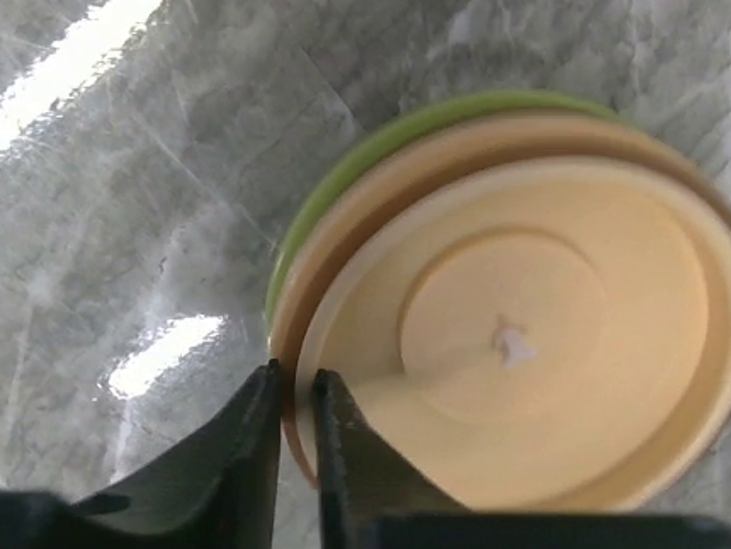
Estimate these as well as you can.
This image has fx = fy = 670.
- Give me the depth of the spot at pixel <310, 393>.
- 14 cm.
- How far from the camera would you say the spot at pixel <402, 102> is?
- 15 cm.
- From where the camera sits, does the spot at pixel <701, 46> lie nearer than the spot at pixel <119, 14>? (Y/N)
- N.
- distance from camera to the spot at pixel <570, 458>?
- 17 cm.
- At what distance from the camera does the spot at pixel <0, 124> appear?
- 14 cm.
